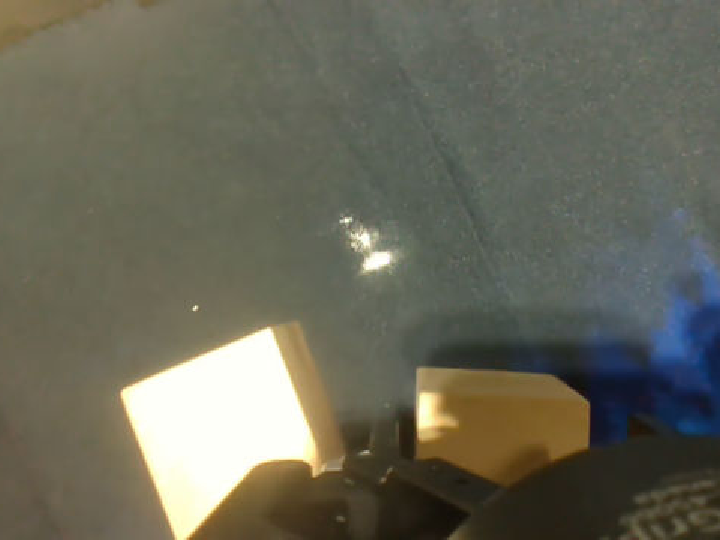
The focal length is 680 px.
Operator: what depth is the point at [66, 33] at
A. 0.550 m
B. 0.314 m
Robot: B. 0.314 m
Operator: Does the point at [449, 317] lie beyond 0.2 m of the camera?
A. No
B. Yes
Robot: B. Yes
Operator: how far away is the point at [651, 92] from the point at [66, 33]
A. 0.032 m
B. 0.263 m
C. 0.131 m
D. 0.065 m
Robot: B. 0.263 m
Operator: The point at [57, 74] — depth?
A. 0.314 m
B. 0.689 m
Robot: A. 0.314 m
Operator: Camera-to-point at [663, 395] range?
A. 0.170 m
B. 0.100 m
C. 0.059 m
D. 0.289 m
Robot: D. 0.289 m
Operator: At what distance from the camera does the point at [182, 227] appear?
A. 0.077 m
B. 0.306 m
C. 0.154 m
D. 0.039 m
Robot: B. 0.306 m
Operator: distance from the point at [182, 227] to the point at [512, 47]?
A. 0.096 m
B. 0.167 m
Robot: B. 0.167 m
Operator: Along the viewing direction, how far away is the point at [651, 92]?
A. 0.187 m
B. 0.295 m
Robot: B. 0.295 m
